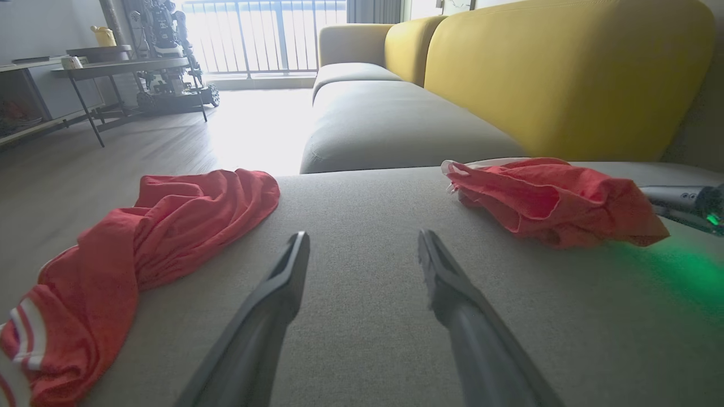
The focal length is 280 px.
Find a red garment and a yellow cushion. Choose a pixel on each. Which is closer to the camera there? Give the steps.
Red garment: at (556, 202), depth ~ 23.6 cm
Yellow cushion: at (577, 72), depth ~ 58.4 cm
Compare the depths: 23.6 < 58.4
Answer: red garment
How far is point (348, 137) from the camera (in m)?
0.693
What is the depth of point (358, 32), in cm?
251.5
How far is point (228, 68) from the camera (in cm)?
354.8
